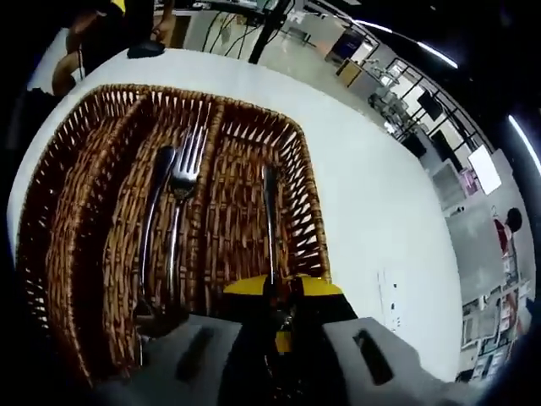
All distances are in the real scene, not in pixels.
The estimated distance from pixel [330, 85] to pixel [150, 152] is 420.5 cm.
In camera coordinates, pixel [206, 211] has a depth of 13.9 cm.
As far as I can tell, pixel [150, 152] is 13.5 cm from the camera.
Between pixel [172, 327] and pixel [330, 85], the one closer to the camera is pixel [172, 327].
